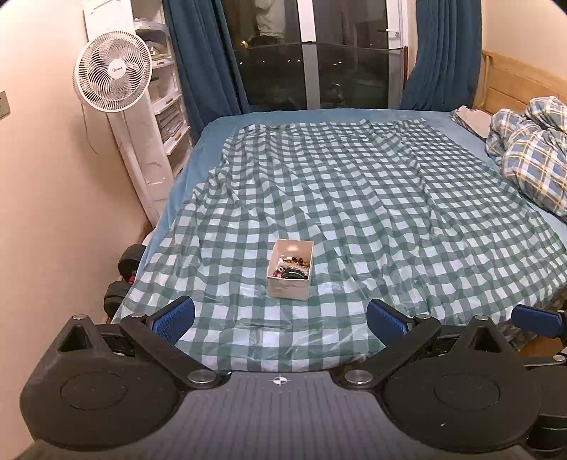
Pixel column 286, row 29 and pixel column 414, row 355: which one is nearer to the camera?
Answer: pixel column 414, row 355
Pixel column 389, row 59 and pixel column 398, row 289: which one is nearer to the camera?
Answer: pixel column 398, row 289
Pixel column 376, row 326 and pixel column 219, row 63: which one is nearer to the camera?
Answer: pixel column 376, row 326
Along the viewing direction, how far away is pixel column 318, row 12? [feet]
Answer: 4.1
Q: distance between pixel column 286, row 29 and pixel column 318, row 12? [feet]
Answer: 1.1
What's the distance between pixel column 398, row 289 and pixel column 219, row 63? [feet]
Answer: 5.1
